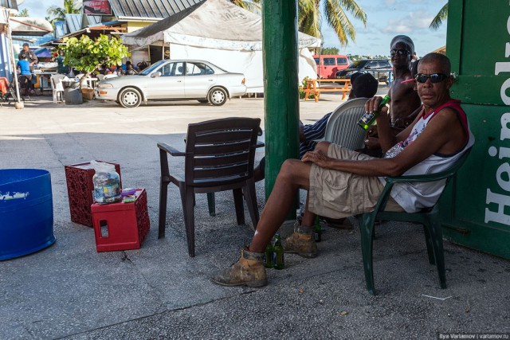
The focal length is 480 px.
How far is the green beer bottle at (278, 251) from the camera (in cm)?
336.5
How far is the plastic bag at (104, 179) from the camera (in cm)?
375.6
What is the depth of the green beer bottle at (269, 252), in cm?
338.5
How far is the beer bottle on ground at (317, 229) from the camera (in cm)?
393.6
